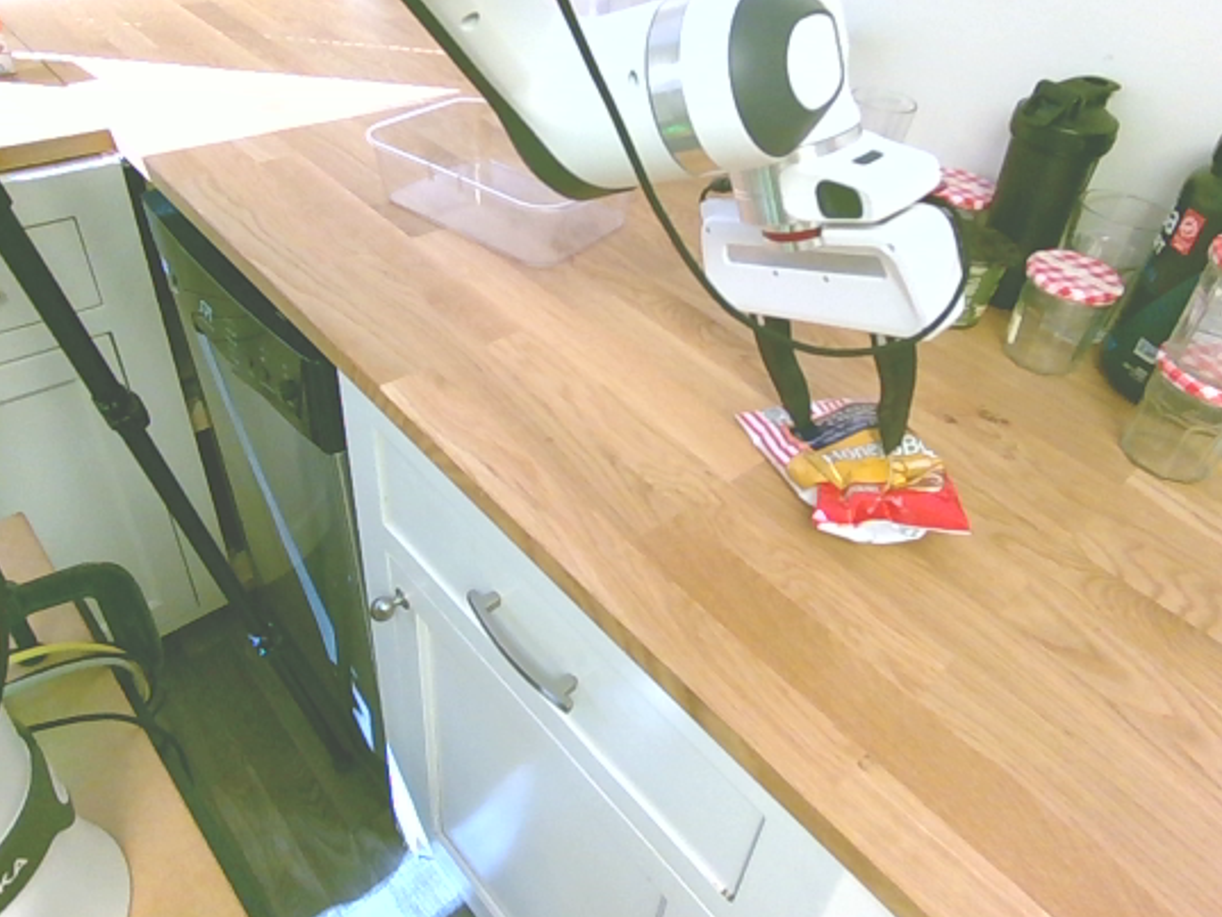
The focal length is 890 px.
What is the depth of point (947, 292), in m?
0.53
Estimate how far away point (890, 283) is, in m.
0.53
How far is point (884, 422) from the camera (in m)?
0.60
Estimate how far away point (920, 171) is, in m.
0.51
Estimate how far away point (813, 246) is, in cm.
57.0
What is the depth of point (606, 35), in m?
0.47
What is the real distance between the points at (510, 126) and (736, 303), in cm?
23.3
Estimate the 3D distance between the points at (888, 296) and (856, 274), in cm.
2.5
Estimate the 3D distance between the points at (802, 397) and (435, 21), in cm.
38.1
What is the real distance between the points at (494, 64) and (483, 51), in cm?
1.1
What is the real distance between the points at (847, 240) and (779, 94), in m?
0.12
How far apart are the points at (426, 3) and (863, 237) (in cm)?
27.0
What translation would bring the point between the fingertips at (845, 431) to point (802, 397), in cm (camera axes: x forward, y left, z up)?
2.4, 2.7, 2.5
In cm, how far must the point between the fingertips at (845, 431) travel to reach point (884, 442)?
4.7
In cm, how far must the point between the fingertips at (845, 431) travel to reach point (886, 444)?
4.8
